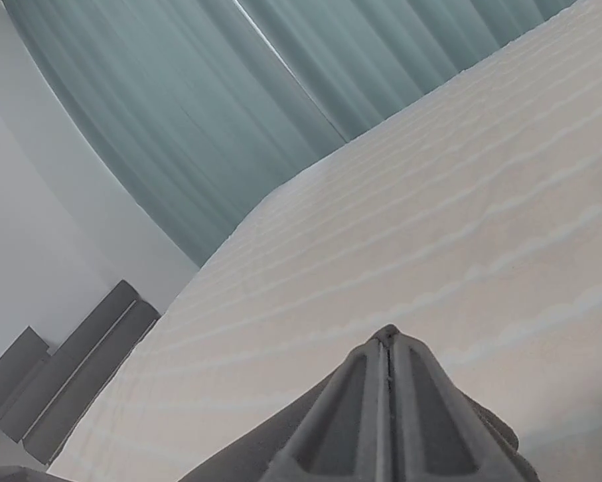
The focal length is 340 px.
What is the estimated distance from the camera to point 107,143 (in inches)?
84.90

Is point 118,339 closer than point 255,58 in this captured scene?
No

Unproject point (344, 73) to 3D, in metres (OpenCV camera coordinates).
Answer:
(0.162, -0.692, 1.315)

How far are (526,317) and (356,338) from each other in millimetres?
174

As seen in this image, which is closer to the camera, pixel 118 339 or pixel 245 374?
pixel 245 374

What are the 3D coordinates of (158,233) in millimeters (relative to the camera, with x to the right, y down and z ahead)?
(-1031, -29, 2503)

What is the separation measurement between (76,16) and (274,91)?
1398 mm

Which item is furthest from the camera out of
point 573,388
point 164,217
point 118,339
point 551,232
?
point 164,217

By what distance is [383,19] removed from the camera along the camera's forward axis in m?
1.107

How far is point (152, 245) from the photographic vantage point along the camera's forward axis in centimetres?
245.4

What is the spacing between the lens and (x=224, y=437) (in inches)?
15.10

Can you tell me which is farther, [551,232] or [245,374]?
[245,374]

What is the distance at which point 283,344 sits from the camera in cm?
44.9

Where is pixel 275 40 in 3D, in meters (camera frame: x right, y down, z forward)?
(-0.144, -0.851, 1.346)

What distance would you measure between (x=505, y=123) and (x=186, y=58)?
64.02 inches

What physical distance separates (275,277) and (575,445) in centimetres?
55.1

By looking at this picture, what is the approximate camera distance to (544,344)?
189 millimetres

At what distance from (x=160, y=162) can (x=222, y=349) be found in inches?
71.29

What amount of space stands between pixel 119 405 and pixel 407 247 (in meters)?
0.715

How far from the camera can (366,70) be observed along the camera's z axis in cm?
126.2

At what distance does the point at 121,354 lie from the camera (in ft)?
6.865

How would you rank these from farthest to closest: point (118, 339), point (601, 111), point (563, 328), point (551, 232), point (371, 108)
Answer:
1. point (118, 339)
2. point (371, 108)
3. point (601, 111)
4. point (551, 232)
5. point (563, 328)

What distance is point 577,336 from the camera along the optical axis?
173 millimetres
